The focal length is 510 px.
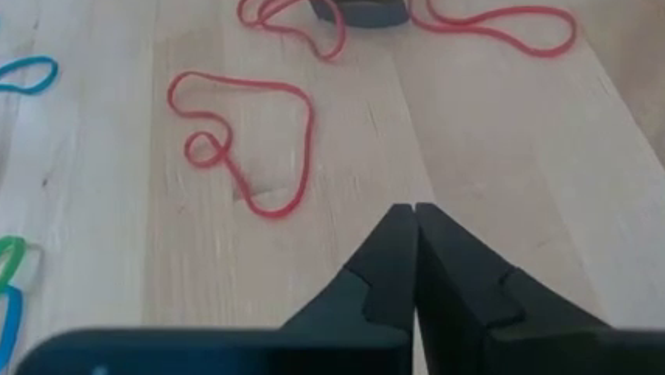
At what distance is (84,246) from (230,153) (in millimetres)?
85

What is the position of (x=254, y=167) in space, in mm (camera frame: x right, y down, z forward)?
(-39, -10, 255)

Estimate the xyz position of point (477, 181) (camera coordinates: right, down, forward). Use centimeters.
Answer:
(6.4, -0.3, 21.9)

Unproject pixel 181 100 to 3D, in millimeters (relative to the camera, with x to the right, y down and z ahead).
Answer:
(-86, -50, 291)

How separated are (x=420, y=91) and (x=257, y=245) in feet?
0.357

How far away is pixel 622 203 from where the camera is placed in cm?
19.7

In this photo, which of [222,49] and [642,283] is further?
[222,49]

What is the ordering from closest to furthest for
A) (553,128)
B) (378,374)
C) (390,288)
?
(378,374) < (390,288) < (553,128)

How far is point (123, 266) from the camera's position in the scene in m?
0.249

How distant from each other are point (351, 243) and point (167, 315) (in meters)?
0.088

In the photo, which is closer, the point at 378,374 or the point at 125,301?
the point at 378,374

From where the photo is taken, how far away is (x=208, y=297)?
0.229m

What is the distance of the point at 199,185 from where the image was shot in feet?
0.848

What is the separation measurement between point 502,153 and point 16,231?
9.98 inches

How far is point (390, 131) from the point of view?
0.243 m

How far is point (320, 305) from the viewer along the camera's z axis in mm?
66

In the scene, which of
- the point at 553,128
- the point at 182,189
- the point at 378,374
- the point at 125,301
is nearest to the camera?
the point at 378,374

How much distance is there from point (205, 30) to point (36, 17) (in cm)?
15.0

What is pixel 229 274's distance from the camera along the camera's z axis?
0.759 feet

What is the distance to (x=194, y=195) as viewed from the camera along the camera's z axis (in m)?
0.257

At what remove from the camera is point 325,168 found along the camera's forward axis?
24.3 cm

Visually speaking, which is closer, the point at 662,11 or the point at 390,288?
the point at 390,288
